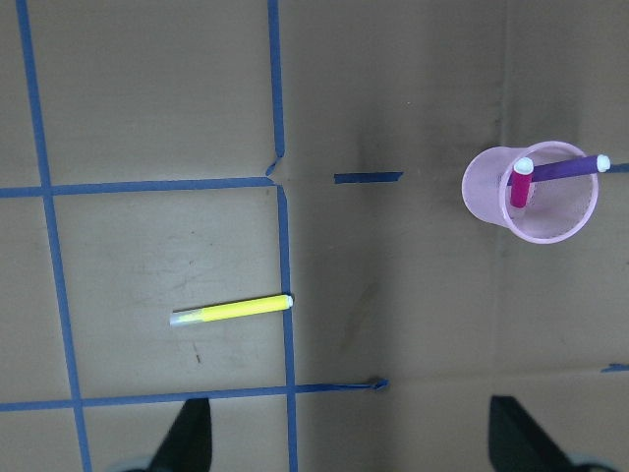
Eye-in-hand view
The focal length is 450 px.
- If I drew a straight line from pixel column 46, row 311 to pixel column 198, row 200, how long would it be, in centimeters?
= 20.5
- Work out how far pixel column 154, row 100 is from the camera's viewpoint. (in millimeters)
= 457
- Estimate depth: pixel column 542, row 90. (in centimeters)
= 48.0
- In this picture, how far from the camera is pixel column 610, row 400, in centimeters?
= 55.5
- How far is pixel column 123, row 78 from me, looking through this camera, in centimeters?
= 45.1
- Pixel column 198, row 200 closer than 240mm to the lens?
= No
